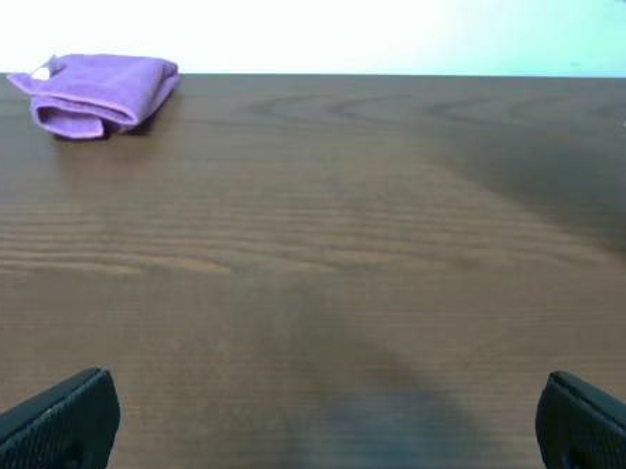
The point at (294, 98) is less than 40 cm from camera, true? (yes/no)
no

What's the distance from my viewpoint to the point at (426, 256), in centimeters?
Close to 33.8 cm.

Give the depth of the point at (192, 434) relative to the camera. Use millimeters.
The camera is 238 mm from the point at (192, 434).

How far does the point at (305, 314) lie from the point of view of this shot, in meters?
The point at (305, 314) sits about 0.297 m away.

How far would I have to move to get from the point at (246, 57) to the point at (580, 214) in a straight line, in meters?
Roughly 0.437 m.

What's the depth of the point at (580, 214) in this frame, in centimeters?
Roughly 37.9 cm from the viewpoint.

